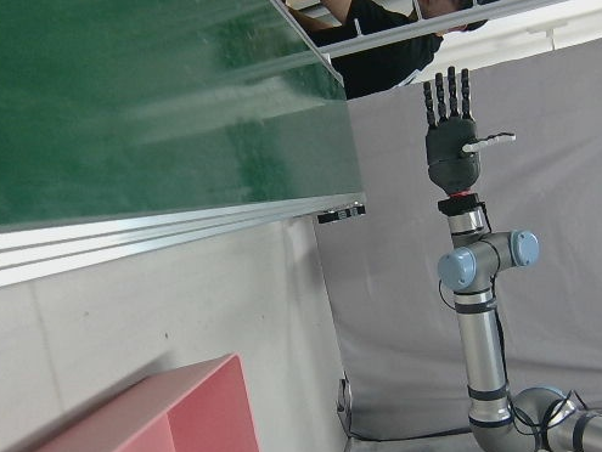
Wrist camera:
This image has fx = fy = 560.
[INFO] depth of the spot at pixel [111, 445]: 43cm.
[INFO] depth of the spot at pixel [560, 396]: 102cm.
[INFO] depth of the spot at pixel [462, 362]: 150cm.
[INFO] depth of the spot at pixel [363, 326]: 161cm.
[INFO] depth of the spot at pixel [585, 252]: 148cm.
